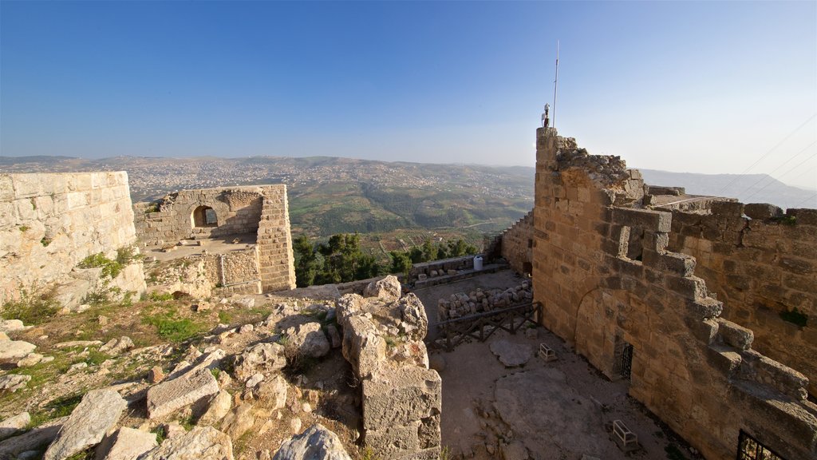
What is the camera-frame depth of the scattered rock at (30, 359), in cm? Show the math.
Edges: (17, 367), (41, 354)
Physical size parallel to the image plane ≈ 29.3 cm
Size in the image = √((41 − 17)² + (367 − 354)²) = 27 px
Focal length ≈ 340 px
Depth = focal length × physical size / size in the image = 340 × 29.3 / 27 = 369.0 cm
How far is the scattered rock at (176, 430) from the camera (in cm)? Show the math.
Edges: (165, 436), (186, 430)
Physical size parallel to the image plane ≈ 17.7 cm
Size in the image = √((186 − 165)² + (436 − 430)²) = 22 px
Depth = focal length × physical size / size in the image = 340 × 17.7 / 22 = 273.5 cm
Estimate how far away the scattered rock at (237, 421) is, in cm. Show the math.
Edges: (223, 431), (252, 405)
Physical size parallel to the image plane ≈ 35.0 cm
Size in the image = √((252 − 223)² + (431 − 405)²) = 39 px
Depth = focal length × physical size / size in the image = 340 × 35.0 / 39 = 305.1 cm
